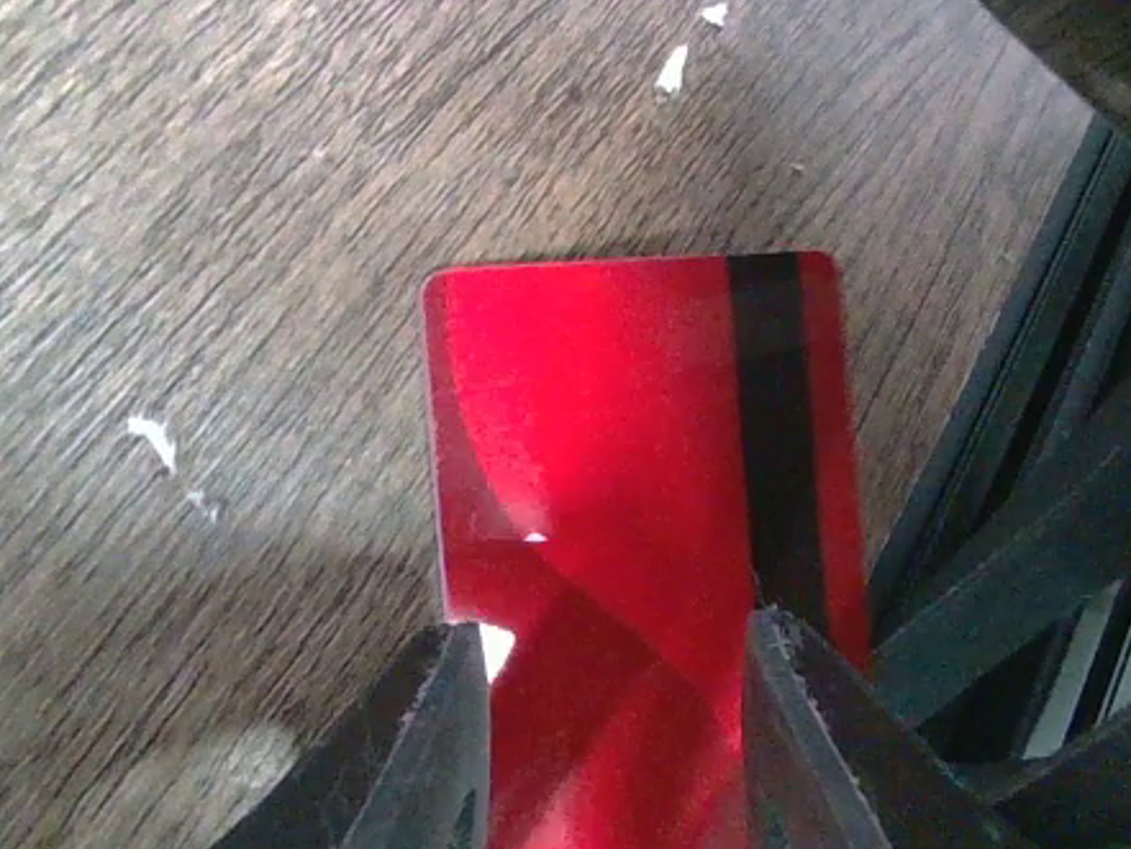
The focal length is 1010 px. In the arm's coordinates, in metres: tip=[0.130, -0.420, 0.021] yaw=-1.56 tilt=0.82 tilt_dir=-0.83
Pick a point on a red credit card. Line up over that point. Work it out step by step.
Red credit card: at (614, 462)
Spot straight below the gripper: (555, 661)
Gap right in the picture ≈ 0.007 m
Gap up in the picture ≈ 0.020 m
Picture right, in the arm's axes = (cos(yaw), sin(yaw)) = (cos(-1.56), sin(-1.56)) = (0.011, -1.000)
Picture up, in the arm's axes = (-sin(yaw), cos(yaw)) = (1.000, 0.011)
Move = gap right * picture right + gap up * picture up = 0.007 * (0.011, -1.000) + 0.020 * (1.000, 0.011) = (0.020, -0.007) m
Target = tip + move = (0.130, -0.420) + (0.020, -0.007) = (0.150, -0.427) m
Length of the move = sqrt(0.020^2 + (-0.007)^2) = 0.021 m
Lined up before moving (within 0.02 m)? 0.021 >= 0.02, so no
